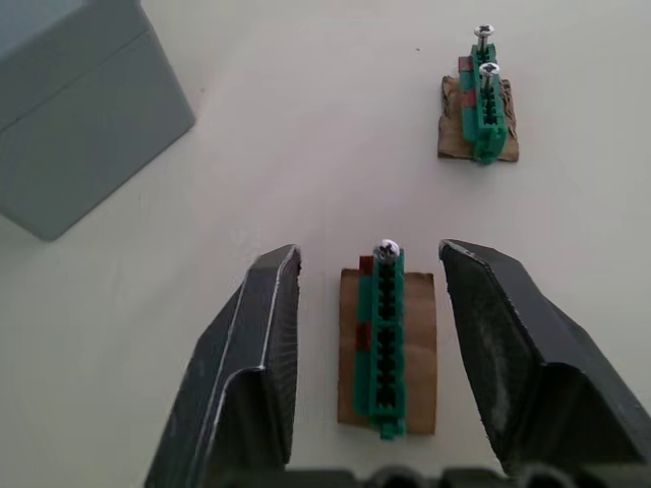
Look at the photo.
depth to the spot at [457, 177] (cm): 14.4
the spot at [432, 102] camera distance (cm): 16.4
Euclidean distance the spot at [457, 177] to the green connector strip at [386, 336] (cm): 7.0
the green connector strip at [386, 336] vs the spot at [505, 408] closest: spot at [505, 408]
farthest of the spot at [490, 429] and the spot at [378, 379]: spot at [378, 379]
lens-to-spot at [378, 382] distance (cm): 9.8
